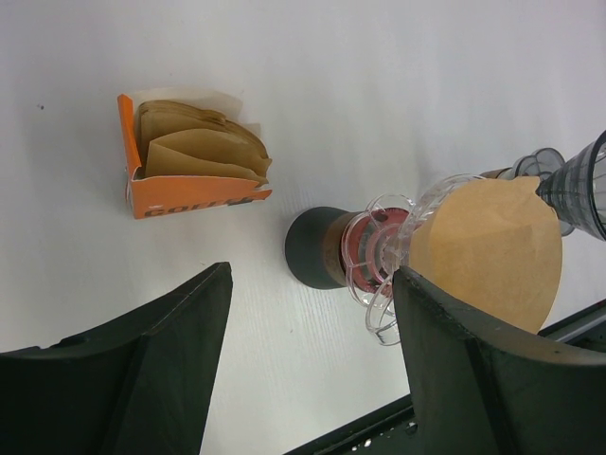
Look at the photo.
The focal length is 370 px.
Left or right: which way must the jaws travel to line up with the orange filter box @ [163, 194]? left
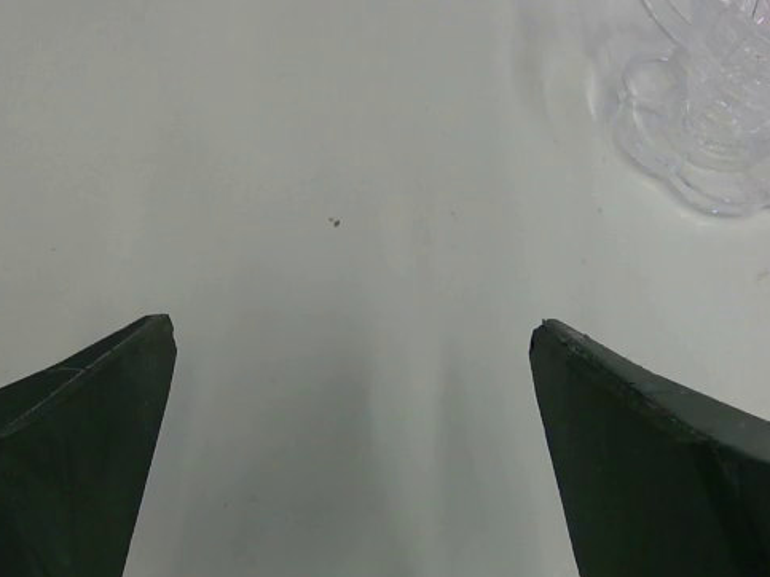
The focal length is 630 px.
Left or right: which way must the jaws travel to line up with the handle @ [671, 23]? right
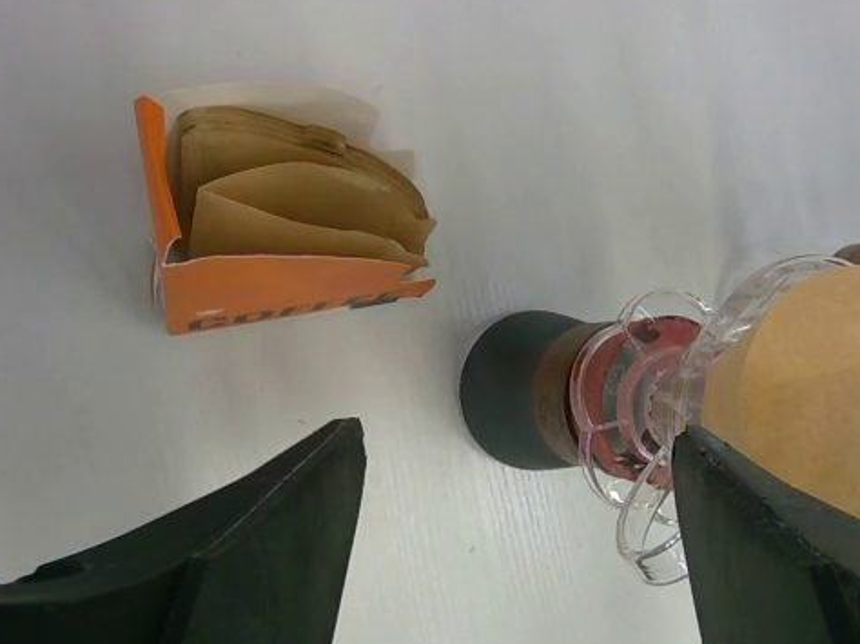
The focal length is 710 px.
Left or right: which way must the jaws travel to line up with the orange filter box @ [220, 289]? left
